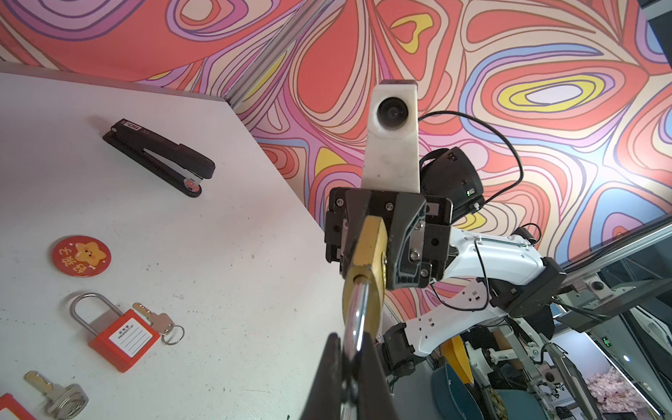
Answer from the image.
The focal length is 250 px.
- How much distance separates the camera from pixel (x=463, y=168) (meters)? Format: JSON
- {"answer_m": 0.248}
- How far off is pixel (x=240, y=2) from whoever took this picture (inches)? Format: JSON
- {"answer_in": 21.9}
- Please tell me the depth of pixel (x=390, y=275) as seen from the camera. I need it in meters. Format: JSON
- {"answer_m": 0.140}
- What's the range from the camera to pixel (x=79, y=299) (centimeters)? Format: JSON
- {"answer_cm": 27.6}
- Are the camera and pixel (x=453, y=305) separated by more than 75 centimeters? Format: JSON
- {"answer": false}
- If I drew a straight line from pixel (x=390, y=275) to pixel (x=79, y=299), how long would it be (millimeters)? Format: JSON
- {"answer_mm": 334}
